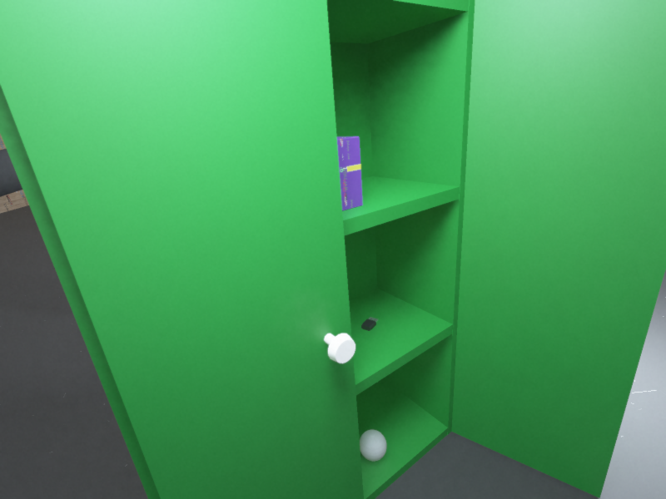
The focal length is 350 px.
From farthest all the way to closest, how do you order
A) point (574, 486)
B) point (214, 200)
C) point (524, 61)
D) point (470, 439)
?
point (470, 439), point (574, 486), point (524, 61), point (214, 200)

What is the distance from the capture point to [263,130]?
0.254 metres

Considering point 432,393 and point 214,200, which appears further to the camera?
point 432,393

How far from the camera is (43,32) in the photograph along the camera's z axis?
6.87 inches

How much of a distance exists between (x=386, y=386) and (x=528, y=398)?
0.265 m

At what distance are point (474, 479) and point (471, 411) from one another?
93mm

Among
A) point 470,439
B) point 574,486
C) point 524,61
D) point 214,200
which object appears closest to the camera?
point 214,200

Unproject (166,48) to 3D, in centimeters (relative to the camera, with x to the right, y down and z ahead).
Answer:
(-9.9, -12.0, 20.7)

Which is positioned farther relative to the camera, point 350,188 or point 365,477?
point 365,477

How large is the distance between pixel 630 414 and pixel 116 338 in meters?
0.783

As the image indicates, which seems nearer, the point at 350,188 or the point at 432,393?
the point at 350,188

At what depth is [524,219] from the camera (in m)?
0.412

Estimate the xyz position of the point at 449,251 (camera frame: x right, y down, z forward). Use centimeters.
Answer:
(16.1, 0.3, 47.7)

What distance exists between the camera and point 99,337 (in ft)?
0.733

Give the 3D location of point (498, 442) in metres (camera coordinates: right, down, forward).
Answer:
(0.258, 0.303, 0.542)

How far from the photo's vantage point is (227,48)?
0.226 metres

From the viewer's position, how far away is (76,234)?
203 millimetres

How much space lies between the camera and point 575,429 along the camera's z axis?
18.17 inches

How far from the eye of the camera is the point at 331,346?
32.0 centimetres

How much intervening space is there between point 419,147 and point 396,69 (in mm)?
108

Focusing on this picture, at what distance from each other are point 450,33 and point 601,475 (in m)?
0.594

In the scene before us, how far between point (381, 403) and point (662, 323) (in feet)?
2.364

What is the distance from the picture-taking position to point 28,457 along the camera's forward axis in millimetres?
614
